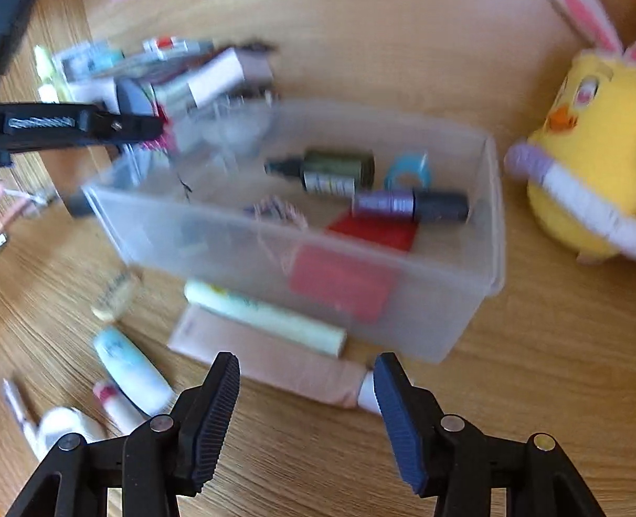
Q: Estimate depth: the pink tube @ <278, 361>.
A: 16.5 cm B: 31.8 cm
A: A
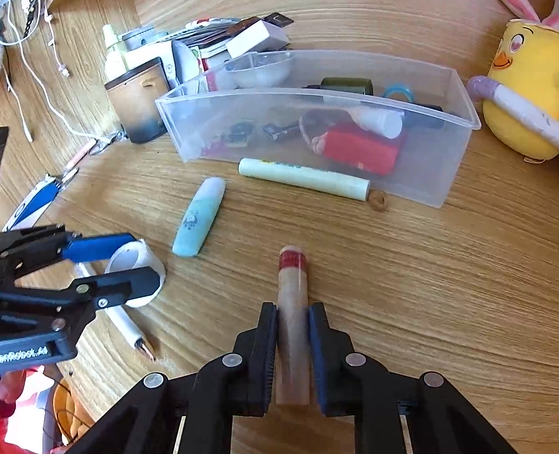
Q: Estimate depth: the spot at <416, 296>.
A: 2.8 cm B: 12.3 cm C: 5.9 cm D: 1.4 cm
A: B
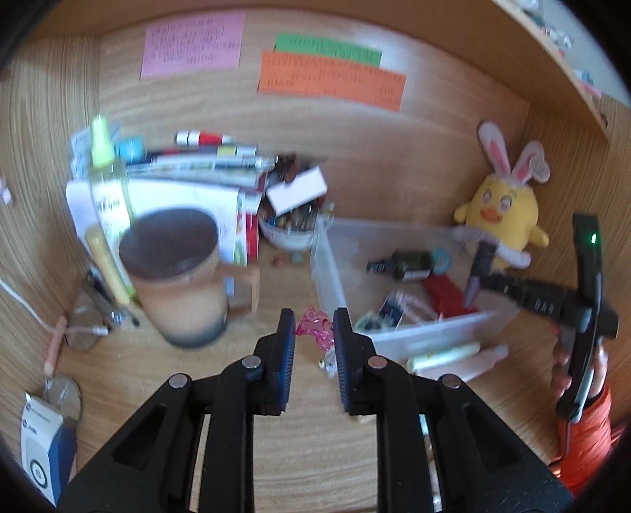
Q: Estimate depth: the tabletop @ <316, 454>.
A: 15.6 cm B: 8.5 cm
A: A
